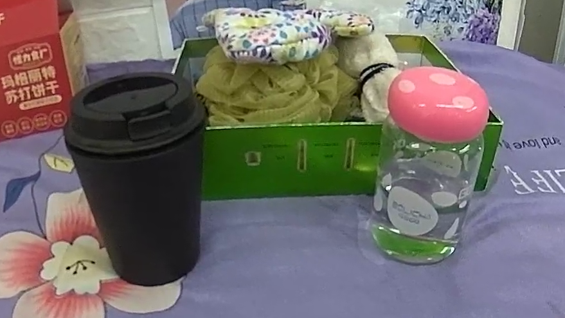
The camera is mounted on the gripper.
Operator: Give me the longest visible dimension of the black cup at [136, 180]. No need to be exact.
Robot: 14 cm.
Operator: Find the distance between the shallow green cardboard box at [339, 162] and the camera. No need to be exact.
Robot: 37 cm.
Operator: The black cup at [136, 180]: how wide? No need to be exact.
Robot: 8 cm.
